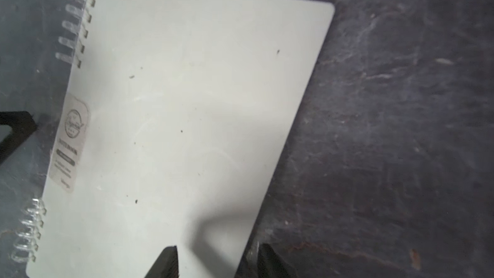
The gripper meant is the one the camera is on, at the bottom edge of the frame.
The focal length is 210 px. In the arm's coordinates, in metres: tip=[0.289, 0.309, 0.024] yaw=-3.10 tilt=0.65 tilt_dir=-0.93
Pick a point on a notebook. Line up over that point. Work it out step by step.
Notebook: pixel (194, 62)
Going straight down, the gripper lands at: (229, 252)
Offset right in the picture ≈ -0.019 m
Offset up in the picture ≈ 0.093 m
Picture right, in the arm's axes = (cos(yaw), sin(yaw)) = (cos(-3.10), sin(-3.10)) = (-0.999, -0.042)
Picture up, in the arm's axes = (-sin(yaw), cos(yaw)) = (0.042, -0.999)
Move = offset right × picture right + offset up × picture up = -0.019 × (-0.999, -0.042) + 0.093 × (0.042, -0.999) = (0.023, -0.092) m
Goal = tip + move = (0.289, 0.309) + (0.023, -0.092) = (0.312, 0.217) m
Distance to move = √(0.023² + (-0.092)²) = 0.095 m
Lined up before the move (within 0.02 m)? 0.095 ≥ 0.02, so no
